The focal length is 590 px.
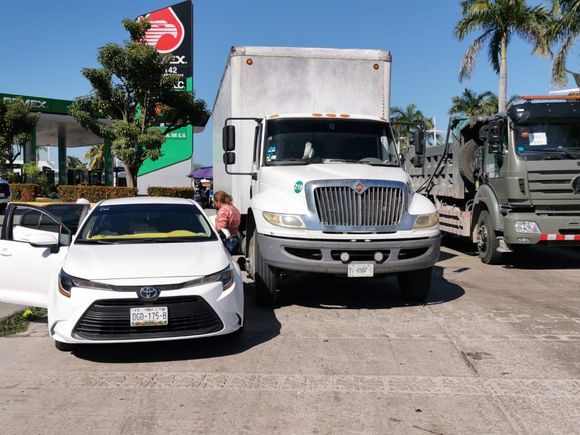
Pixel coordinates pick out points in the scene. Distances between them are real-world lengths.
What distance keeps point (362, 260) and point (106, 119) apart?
33.3 m

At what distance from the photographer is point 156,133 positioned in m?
24.6

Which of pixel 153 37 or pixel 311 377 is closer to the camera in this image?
pixel 311 377

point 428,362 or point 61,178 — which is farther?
point 61,178

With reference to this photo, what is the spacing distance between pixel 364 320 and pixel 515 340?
5.34 feet

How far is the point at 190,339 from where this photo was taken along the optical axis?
19.2 feet

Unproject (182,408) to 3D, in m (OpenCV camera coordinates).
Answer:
(-0.75, 1.34, 4.08)

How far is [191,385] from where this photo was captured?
4565 millimetres

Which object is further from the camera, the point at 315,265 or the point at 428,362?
the point at 315,265

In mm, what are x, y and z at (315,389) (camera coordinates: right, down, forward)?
(190, 1314, 4483)

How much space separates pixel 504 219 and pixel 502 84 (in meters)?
23.9

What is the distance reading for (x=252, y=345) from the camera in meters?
5.68

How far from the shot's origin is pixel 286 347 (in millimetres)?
5623

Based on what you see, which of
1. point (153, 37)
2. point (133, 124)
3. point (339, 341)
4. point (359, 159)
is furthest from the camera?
point (153, 37)

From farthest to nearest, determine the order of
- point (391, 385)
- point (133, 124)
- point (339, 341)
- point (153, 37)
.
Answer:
point (153, 37), point (133, 124), point (339, 341), point (391, 385)

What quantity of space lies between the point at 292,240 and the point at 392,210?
1239mm

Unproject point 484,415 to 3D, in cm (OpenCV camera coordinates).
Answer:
(131, 133, 400)

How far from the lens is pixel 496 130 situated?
10499mm

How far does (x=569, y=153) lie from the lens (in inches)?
390

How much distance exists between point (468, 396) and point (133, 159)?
22.3 m

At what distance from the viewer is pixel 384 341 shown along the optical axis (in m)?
5.85

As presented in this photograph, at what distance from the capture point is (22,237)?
6085 mm

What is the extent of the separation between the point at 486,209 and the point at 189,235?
6.96 meters
